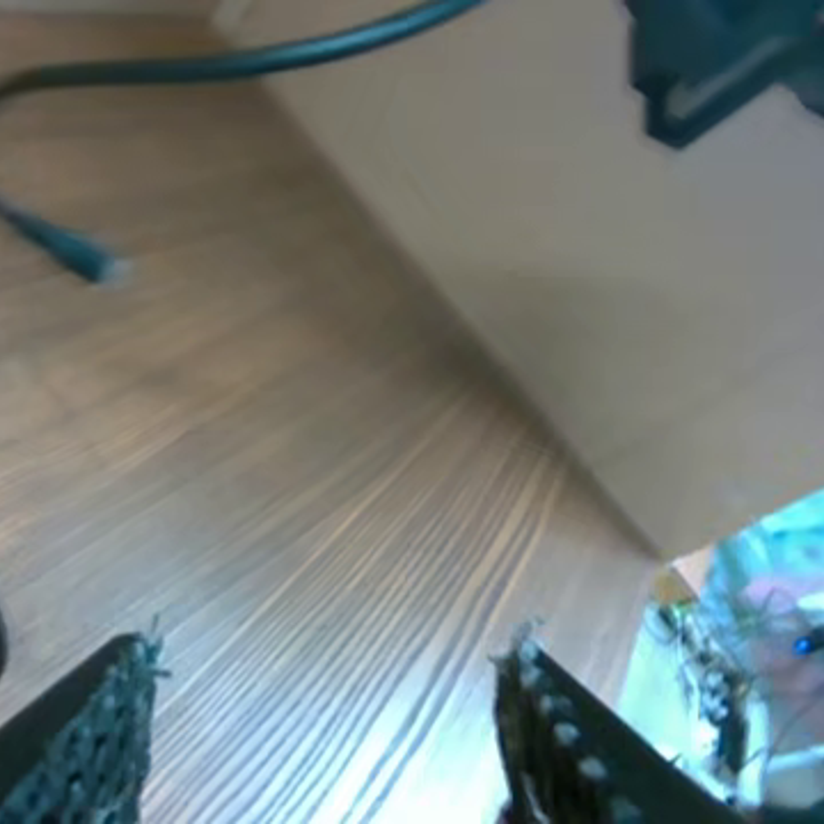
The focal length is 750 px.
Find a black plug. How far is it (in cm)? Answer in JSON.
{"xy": [76, 252], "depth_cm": 53.6}
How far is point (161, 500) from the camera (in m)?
0.47
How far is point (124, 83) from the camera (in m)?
0.68
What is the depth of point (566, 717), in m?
0.07
